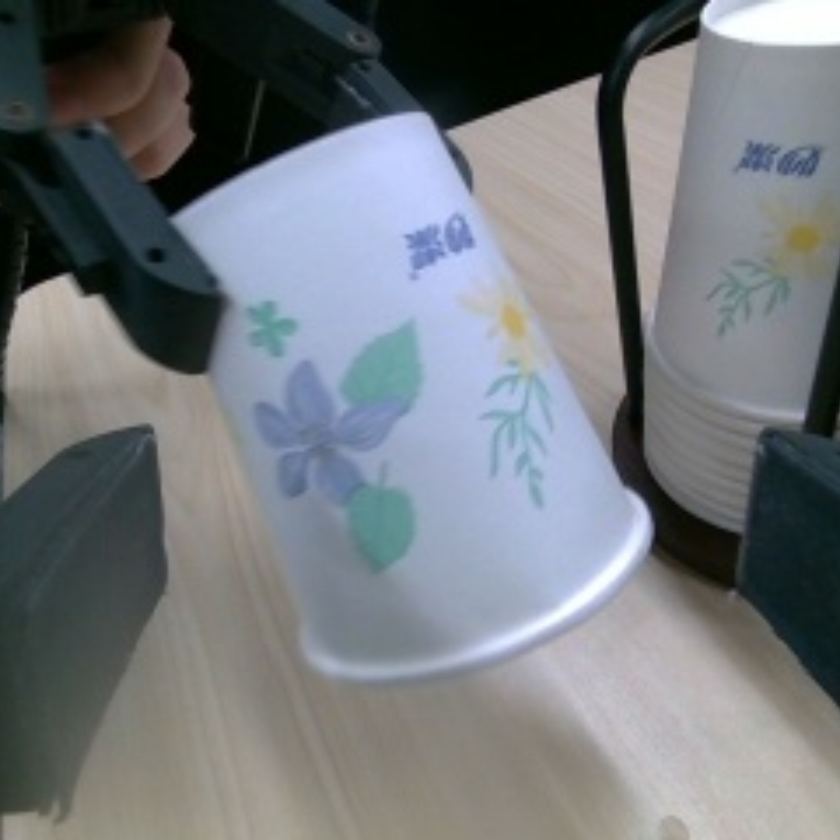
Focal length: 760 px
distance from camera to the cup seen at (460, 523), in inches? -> 4.8 inches
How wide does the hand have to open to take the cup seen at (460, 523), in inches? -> 2.2 inches
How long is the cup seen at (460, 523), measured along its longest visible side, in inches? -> 3.4 inches
